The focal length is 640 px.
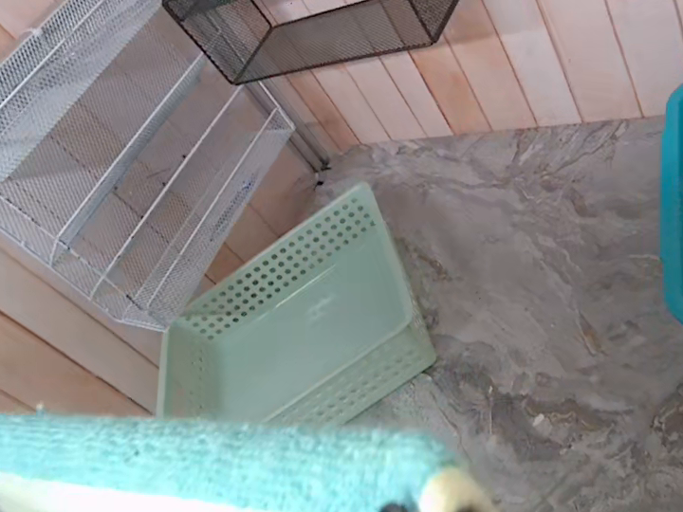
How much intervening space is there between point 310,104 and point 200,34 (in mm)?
278

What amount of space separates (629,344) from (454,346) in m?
0.192

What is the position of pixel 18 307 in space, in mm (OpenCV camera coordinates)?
(-377, 51, 826)

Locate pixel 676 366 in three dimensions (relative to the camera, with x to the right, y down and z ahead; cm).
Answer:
(30.0, 9.2, 54.8)

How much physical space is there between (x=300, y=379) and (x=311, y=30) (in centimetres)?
40.8

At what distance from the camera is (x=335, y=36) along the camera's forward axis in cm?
73.5

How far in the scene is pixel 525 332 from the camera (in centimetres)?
66.2

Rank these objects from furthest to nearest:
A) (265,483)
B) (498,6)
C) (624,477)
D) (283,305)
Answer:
(283,305), (498,6), (624,477), (265,483)

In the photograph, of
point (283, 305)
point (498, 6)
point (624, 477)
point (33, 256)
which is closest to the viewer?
point (624, 477)

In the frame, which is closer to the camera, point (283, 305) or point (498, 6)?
point (498, 6)

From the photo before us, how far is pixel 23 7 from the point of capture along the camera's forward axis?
80.1 centimetres

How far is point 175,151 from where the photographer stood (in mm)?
887

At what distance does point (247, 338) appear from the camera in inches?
36.64

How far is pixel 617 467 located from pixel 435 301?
282 mm

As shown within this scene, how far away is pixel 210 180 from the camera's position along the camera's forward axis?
91.0cm

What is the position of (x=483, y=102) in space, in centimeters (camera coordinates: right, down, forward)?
(19.7, -20.1, 84.7)

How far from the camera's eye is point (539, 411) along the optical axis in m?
0.606

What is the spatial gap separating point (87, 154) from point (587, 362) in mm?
648

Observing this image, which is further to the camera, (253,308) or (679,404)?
(253,308)

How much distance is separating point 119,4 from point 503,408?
634mm

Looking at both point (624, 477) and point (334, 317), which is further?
point (334, 317)

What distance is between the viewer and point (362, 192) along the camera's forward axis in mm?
843

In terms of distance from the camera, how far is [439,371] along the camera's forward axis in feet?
2.302
